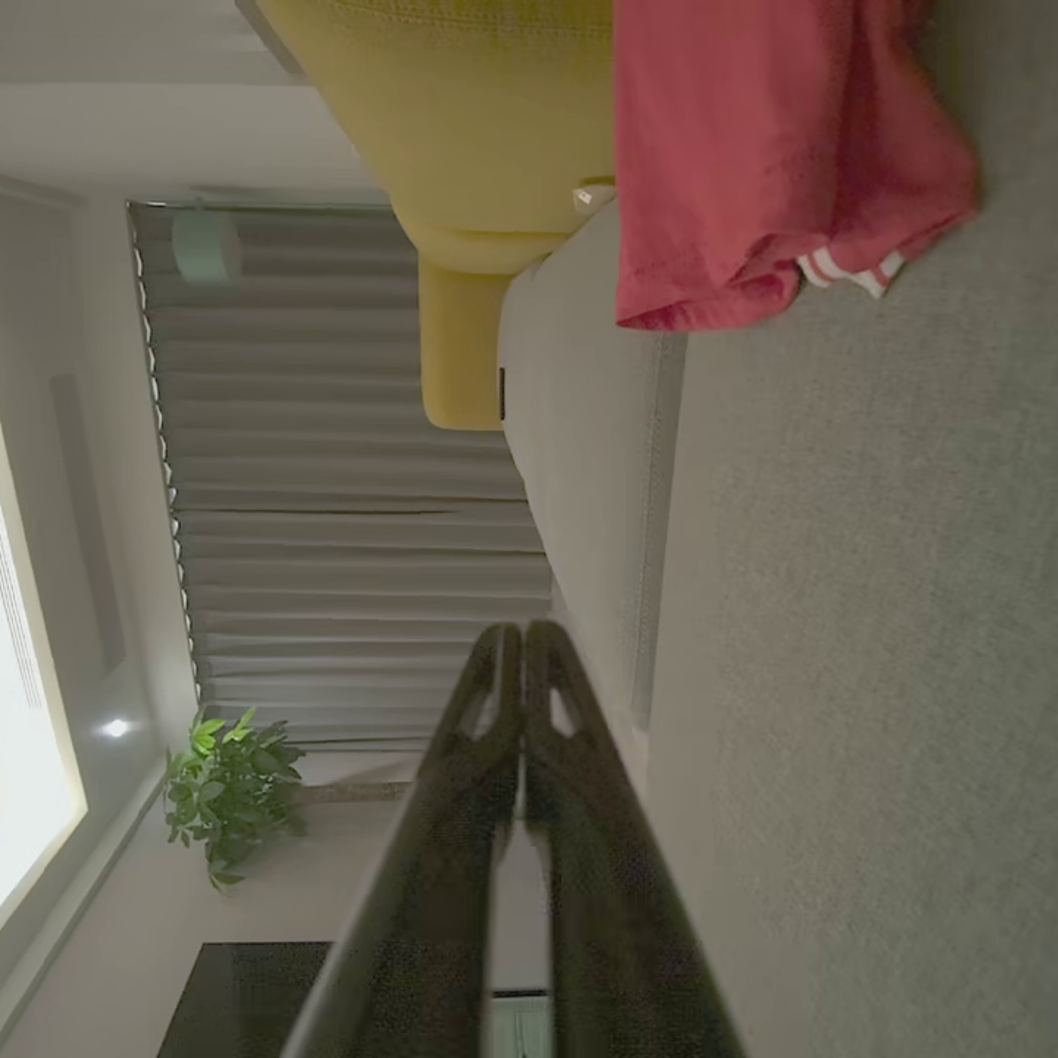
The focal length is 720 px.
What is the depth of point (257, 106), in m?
1.76
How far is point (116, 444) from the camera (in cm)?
371.9
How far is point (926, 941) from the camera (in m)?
0.18
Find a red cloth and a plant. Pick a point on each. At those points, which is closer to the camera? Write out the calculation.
Red cloth: at (791, 144), depth ≈ 16.7 cm
Plant: at (229, 788), depth ≈ 346.8 cm
Compare the depths: 16.7 < 346.8
Answer: red cloth
